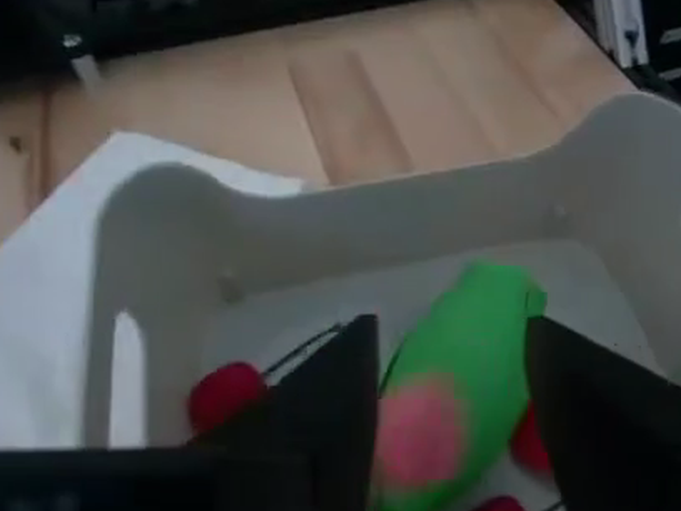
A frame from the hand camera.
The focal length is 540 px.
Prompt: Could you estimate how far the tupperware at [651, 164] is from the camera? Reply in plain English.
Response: About 19.1 cm.

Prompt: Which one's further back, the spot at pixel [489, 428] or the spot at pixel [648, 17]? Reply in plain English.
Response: I think the spot at pixel [648, 17].

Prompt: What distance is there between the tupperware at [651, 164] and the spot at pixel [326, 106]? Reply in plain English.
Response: roughly 18.2 cm

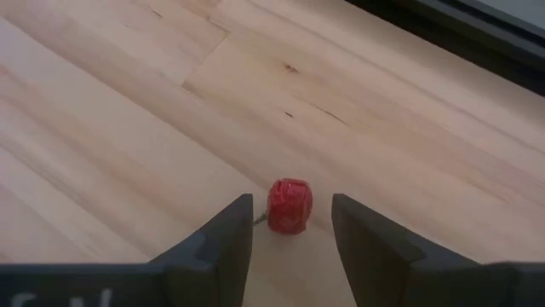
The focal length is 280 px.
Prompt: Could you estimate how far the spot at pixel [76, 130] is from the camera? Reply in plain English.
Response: About 14.6 cm.

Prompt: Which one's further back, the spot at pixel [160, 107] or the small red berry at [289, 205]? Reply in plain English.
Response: I think the spot at pixel [160, 107].

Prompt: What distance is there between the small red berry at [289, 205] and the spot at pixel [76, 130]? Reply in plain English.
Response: roughly 12.1 cm

